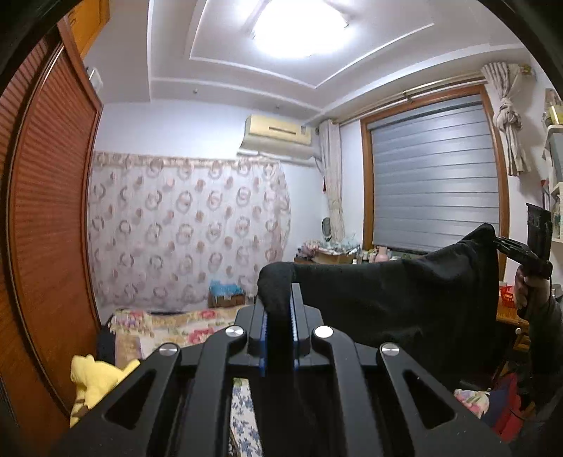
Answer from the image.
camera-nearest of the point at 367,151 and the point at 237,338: the point at 237,338
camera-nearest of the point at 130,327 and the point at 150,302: the point at 130,327
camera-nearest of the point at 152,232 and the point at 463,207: the point at 463,207
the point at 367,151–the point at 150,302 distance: 2.8 metres
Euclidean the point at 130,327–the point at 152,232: 1.0 metres
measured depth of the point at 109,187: 1.6 metres
